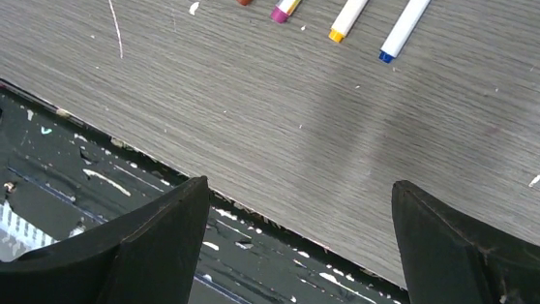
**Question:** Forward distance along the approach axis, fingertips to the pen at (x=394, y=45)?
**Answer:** I'd say 9.4 centimeters.

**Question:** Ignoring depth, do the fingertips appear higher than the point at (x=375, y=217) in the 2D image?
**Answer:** Yes.

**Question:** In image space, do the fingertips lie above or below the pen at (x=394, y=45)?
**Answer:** In the image, the fingertips are below the pen at (x=394, y=45).

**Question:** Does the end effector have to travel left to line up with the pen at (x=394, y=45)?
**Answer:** No

